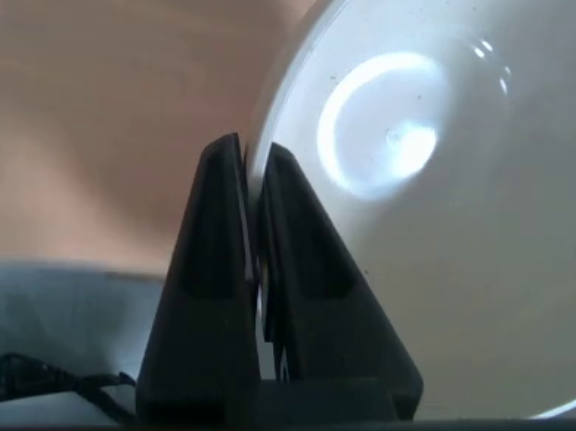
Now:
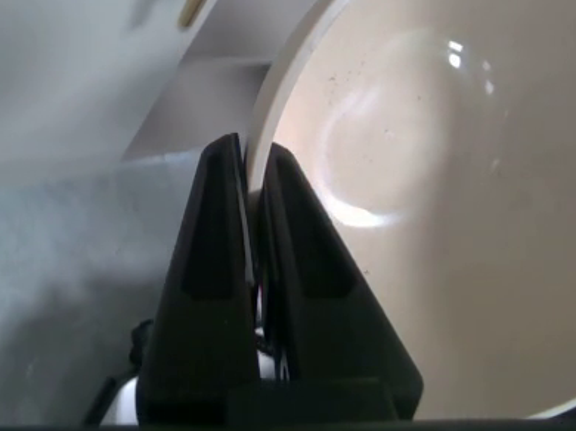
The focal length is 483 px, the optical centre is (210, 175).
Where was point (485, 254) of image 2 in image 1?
out of view
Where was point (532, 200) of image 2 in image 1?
out of view
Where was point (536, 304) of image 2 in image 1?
out of view
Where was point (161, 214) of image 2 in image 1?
[56, 280]
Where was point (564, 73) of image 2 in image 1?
out of view
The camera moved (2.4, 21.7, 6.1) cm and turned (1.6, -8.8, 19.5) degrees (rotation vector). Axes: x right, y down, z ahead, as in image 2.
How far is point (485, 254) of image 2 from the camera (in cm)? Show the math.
Same point in image 1: out of view, so can't triangulate
Estimated depth ≈ 16.2 cm
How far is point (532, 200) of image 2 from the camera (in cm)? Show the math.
Same point in image 1: out of view, so can't triangulate
Estimated depth ≈ 15.9 cm
